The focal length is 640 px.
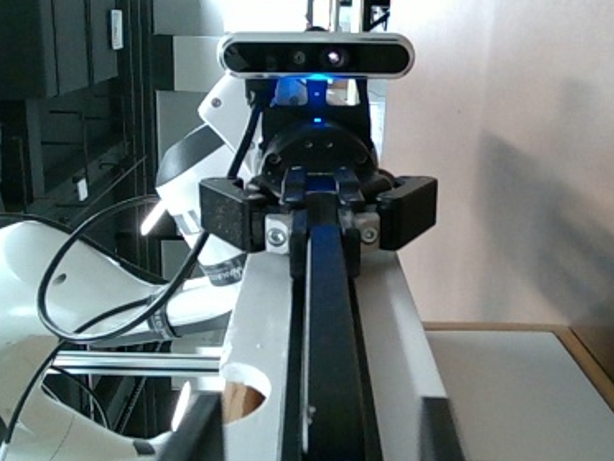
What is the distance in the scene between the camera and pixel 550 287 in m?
0.42

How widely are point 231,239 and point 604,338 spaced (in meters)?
0.21

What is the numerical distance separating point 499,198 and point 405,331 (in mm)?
351

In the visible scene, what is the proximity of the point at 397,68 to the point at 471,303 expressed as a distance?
0.36 meters

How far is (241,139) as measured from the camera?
0.41m

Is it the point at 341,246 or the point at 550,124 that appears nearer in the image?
the point at 341,246

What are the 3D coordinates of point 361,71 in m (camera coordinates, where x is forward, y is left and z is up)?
(0.324, -0.028, 0.082)

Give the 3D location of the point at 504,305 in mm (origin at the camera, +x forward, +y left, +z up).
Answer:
(517, -163, -62)

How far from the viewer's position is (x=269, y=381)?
0.684 ft

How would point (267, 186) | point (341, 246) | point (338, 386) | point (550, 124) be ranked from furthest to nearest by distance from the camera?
point (550, 124), point (267, 186), point (341, 246), point (338, 386)

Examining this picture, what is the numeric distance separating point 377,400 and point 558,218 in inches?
10.55

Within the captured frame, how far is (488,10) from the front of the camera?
599mm

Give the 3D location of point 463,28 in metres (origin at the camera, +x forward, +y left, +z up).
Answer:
(0.693, -0.176, 0.227)

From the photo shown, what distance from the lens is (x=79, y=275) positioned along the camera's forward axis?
0.53m

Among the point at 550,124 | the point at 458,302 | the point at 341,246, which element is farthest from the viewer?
the point at 458,302

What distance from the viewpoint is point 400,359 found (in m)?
0.22

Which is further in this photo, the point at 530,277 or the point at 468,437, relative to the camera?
the point at 530,277

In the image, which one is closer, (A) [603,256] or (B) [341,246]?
(B) [341,246]

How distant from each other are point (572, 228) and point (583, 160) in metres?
0.04

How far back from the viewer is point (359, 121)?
1.107 feet

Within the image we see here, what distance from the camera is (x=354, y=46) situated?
31.9 cm

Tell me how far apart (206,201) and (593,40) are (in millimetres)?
248

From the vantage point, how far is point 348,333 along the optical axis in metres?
0.19
